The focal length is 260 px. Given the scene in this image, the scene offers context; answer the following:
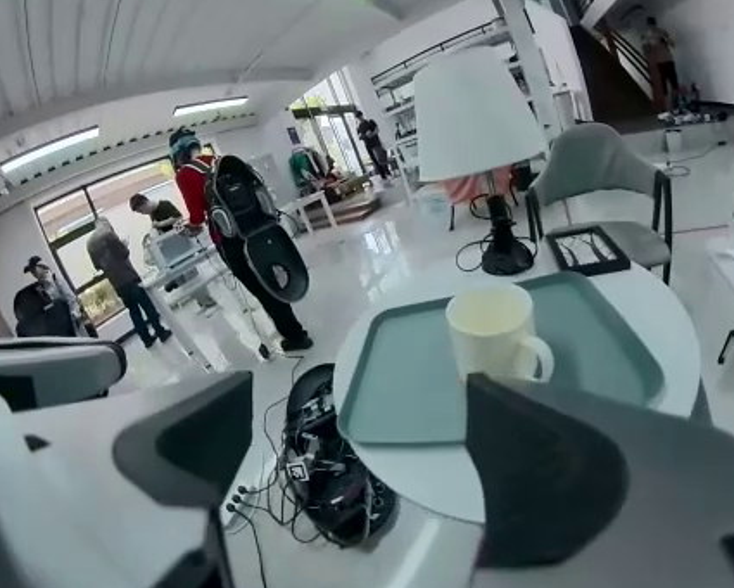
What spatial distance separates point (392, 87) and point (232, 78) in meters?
2.30

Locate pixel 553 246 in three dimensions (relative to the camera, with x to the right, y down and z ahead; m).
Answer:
(0.345, -0.076, 0.422)

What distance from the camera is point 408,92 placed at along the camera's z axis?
9.844 feet

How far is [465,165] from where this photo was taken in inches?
12.57

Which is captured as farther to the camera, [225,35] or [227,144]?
[227,144]

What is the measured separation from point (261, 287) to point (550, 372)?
4.513 ft

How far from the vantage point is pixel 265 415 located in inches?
50.05

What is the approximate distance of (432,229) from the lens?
8.749ft

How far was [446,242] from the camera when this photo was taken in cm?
225.7

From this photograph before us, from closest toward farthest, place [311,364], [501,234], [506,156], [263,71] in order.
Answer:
[506,156], [501,234], [311,364], [263,71]

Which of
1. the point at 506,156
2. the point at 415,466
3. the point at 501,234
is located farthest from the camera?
the point at 501,234

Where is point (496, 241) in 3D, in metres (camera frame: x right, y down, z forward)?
(0.236, -0.090, 0.442)

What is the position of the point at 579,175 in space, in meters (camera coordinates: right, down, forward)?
(0.857, -0.432, 0.811)

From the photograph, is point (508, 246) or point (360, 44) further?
point (360, 44)

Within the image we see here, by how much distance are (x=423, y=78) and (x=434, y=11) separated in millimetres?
3944

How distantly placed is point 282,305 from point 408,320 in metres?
1.22

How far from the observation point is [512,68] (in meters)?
2.13

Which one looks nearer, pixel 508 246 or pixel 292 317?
pixel 508 246

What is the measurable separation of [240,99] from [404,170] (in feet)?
8.43

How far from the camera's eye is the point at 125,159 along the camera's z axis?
2817 mm

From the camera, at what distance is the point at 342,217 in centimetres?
424.3

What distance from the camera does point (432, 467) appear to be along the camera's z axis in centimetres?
22.7

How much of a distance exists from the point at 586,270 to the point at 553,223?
1.94m
